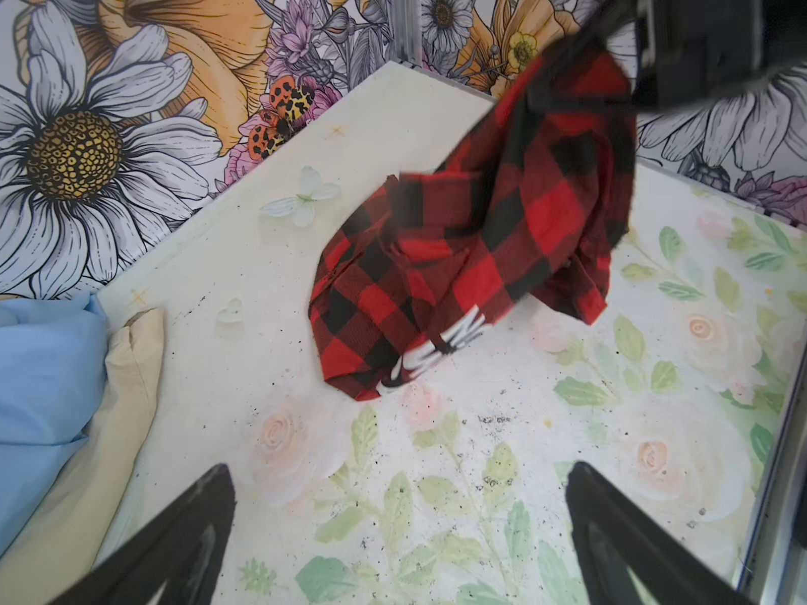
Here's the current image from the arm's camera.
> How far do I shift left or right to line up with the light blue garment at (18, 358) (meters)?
It comes to 0.353 m left.
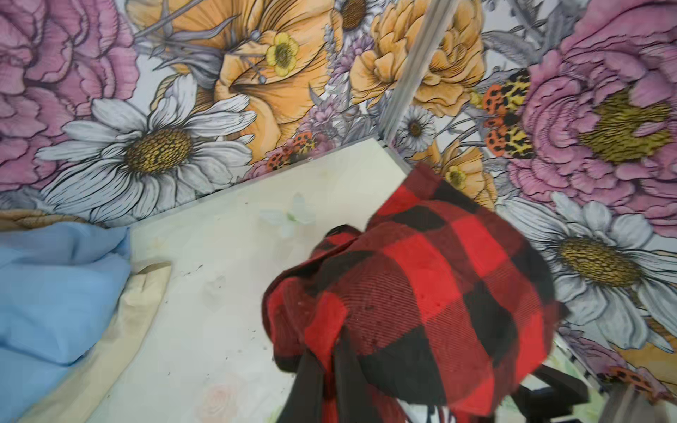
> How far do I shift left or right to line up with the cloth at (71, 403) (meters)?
It comes to 0.323 m left.
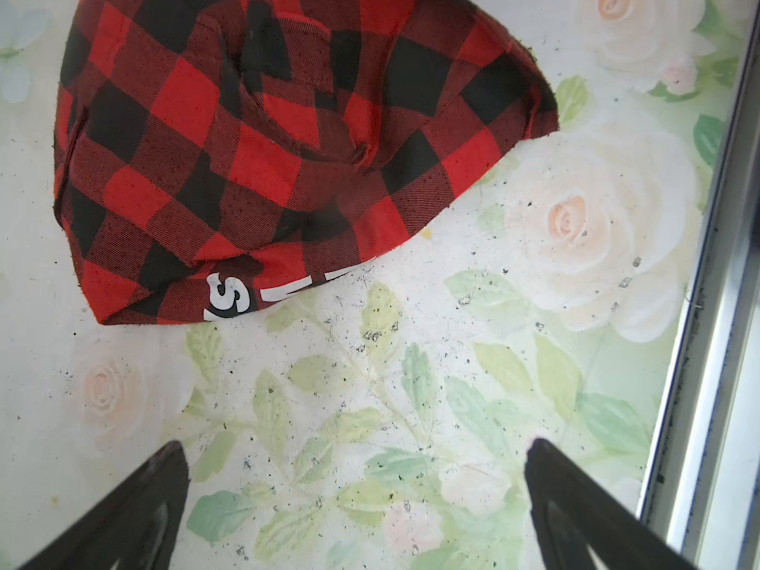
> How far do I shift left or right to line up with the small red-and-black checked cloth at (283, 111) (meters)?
It comes to 0.043 m left.
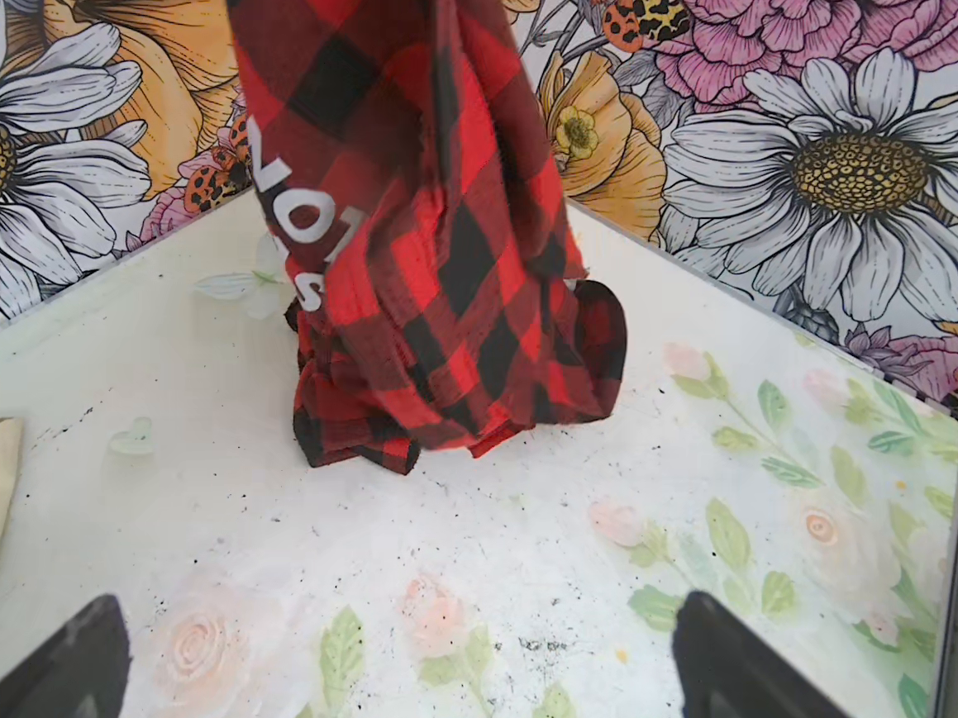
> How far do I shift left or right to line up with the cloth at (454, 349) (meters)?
It comes to 0.027 m right.
